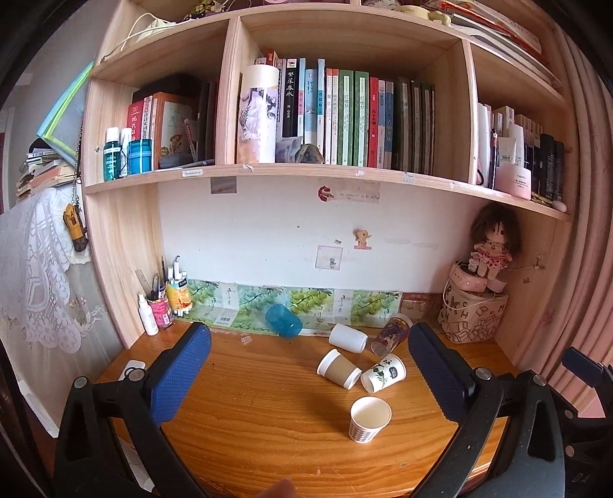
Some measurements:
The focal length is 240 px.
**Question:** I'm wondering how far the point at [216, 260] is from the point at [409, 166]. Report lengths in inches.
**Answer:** About 23.2 inches, straight-line.

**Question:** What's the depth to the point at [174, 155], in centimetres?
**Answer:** 49.6 centimetres from the camera.

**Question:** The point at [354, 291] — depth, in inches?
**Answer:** Estimated at 27.2 inches.

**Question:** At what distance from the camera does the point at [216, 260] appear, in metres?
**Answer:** It's 0.690 metres away.

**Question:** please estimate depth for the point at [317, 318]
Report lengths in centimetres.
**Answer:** Close to 71.7 centimetres.

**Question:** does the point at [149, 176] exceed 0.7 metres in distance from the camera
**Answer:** No

